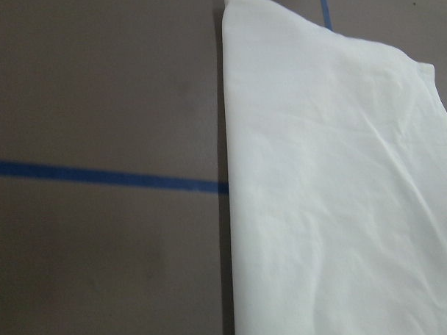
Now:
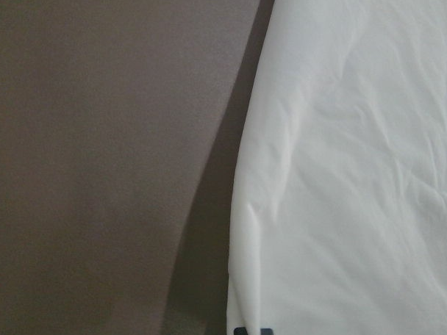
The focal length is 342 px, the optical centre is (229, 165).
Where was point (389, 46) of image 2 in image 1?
[348, 250]
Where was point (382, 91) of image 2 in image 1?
[356, 302]
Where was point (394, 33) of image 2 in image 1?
[349, 231]
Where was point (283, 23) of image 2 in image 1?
[250, 318]
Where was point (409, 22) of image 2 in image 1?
[359, 205]
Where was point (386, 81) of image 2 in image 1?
[357, 288]
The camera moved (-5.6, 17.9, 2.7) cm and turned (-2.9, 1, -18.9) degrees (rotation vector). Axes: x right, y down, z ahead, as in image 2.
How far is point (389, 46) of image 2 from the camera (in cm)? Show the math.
In image 1: (348, 250)
Lens distortion: small
With the camera's turn undone = (348, 250) rotated by (2.9, -1, 18.9) degrees = (309, 264)
Parallax in y = 264 - 46 = 218 px
Pixels from centre = 264 - 165 = 99 px
Depth = (focal length · move down - pixels from centre · move ahead) / parallax = (342 · 17.9 - 99 · 2.7) / 218 = (6121.8 - 267.3) / 218 = 5854.5 / 218 = 26.9 cm
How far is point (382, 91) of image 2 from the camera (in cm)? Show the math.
In image 1: (356, 302)
Lens distortion: small
With the camera's turn undone = (356, 302) rotated by (2.9, -1, 18.9) degrees = (300, 314)
Parallax in y = 314 - 91 = 223 px
Pixels from centre = 314 - 165 = 149 px
Depth = (focal length · move down - pixels from centre · move ahead) / parallax = (342 · 17.9 - 149 · 2.7) / 223 = (6121.8 - 402.3) / 223 = 5719.5 / 223 = 25.6 cm
